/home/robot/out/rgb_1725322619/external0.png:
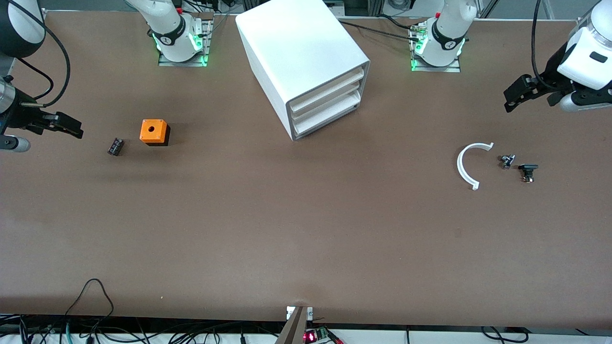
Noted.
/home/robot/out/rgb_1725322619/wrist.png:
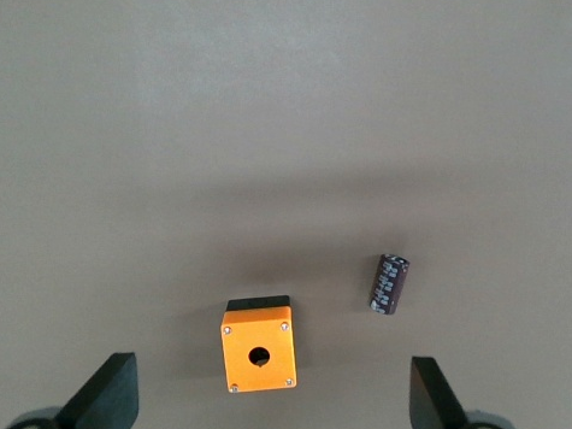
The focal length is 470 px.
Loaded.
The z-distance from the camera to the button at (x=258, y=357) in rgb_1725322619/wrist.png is 51 cm.
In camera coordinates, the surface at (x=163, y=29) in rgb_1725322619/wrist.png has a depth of 47 cm.
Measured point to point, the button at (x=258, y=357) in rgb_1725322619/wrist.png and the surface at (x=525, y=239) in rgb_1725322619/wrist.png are 33 cm apart.
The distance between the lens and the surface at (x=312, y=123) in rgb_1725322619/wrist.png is 49 cm.
